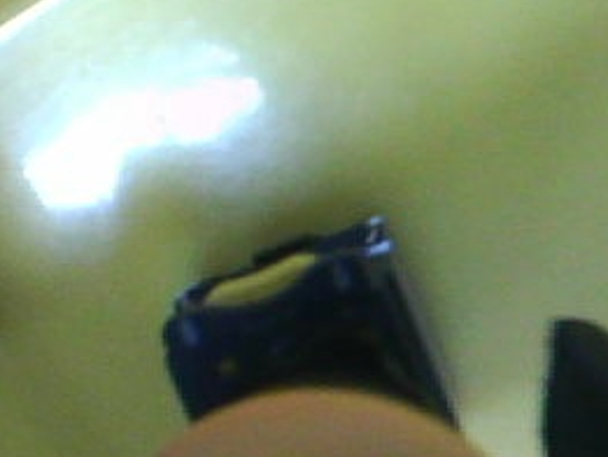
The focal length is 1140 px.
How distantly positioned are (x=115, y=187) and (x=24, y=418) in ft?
0.12

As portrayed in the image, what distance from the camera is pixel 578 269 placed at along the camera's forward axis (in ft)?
0.56

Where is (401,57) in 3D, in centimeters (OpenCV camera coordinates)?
(1.4, -2.5, 16.5)

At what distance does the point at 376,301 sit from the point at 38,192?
60 millimetres

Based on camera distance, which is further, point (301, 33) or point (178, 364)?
point (301, 33)

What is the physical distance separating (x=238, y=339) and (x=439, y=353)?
0.05 meters

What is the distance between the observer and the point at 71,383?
174 millimetres

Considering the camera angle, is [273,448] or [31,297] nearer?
[273,448]

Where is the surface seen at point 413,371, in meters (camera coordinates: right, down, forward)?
(0.013, 0.017, 0.141)

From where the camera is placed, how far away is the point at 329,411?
0.319 feet

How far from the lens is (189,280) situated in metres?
0.17

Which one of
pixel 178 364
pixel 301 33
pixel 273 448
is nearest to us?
pixel 273 448

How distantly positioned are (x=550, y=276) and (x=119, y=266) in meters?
0.06

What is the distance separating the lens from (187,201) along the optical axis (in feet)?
0.55

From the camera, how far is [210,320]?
0.13m

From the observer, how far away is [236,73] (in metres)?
0.17

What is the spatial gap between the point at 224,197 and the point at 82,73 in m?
0.03

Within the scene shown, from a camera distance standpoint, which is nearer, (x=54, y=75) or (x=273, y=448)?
(x=273, y=448)

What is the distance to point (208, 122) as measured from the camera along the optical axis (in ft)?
0.55

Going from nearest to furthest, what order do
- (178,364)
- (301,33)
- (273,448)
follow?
(273,448)
(178,364)
(301,33)

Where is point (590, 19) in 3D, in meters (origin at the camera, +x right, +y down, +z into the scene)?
(0.041, -0.030, 0.164)

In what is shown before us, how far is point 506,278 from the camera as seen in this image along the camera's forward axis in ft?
0.56
